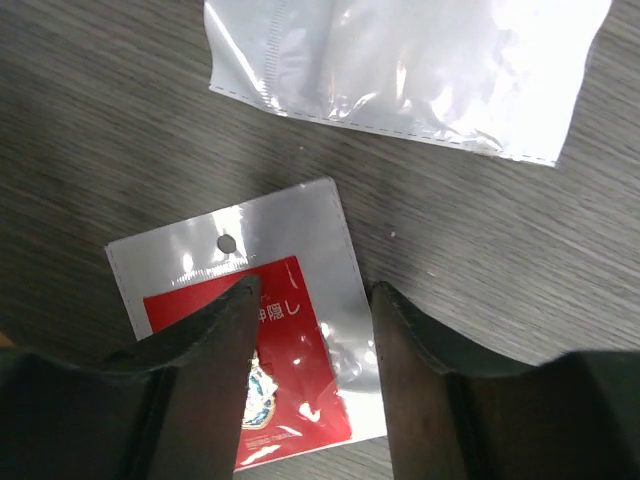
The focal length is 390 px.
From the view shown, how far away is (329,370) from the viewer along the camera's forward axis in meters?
0.16

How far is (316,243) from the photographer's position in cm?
14.7

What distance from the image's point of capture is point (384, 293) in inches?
4.94

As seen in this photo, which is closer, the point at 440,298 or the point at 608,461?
the point at 608,461

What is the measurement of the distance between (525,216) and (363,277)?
62mm

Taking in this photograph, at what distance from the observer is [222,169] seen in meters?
0.14

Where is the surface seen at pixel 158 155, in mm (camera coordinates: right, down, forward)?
(-59, -31, 142)

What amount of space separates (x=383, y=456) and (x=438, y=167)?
125 mm

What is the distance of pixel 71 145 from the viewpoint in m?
0.14

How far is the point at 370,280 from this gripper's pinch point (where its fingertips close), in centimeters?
2.2

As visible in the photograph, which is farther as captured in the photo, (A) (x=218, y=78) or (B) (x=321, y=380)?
(B) (x=321, y=380)

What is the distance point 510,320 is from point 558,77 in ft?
0.29

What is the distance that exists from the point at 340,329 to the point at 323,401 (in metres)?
0.03

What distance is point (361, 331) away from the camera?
15.5 centimetres

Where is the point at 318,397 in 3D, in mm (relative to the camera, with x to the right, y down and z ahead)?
(-1, 65, 161)

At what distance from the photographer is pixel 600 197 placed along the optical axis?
5.39 inches

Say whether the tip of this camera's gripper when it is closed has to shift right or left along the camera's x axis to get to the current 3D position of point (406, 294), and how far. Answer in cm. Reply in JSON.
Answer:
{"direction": "right", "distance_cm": 3.5}

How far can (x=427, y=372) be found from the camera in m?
0.07

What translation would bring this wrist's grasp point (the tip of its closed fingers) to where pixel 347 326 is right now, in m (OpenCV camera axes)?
(0.013, 0.016, 0.005)

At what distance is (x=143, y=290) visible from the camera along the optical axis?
0.511ft

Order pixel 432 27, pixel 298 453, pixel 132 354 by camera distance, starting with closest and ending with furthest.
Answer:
pixel 132 354, pixel 432 27, pixel 298 453

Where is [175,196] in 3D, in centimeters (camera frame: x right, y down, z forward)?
(-5.4, -1.6, 14.6)

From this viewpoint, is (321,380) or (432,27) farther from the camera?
(321,380)

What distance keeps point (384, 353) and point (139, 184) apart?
0.349 feet

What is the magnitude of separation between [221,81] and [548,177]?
4.66 inches

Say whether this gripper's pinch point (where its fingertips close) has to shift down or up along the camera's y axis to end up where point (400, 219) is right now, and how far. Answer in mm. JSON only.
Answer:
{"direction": "up", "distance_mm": 25}

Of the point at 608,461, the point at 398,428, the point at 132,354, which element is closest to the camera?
the point at 608,461
